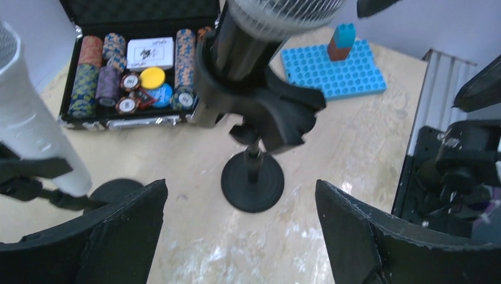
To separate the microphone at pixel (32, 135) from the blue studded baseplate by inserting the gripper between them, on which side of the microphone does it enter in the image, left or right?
right

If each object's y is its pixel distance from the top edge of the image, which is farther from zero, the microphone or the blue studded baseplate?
the microphone

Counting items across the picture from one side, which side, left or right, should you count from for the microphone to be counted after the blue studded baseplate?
right

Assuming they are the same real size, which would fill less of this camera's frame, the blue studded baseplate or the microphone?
the blue studded baseplate

